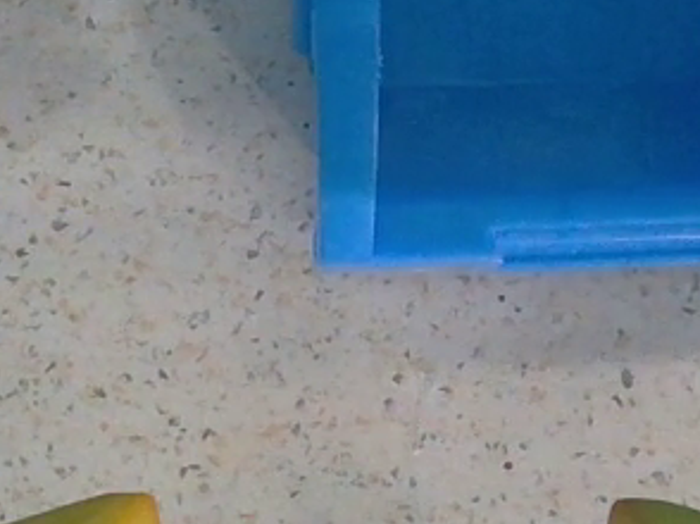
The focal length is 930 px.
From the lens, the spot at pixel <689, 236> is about 21.1 cm away.
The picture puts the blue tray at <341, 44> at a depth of 15.3 cm.
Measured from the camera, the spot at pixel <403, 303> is 25.8 cm away.
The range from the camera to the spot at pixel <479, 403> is 25.7 cm.
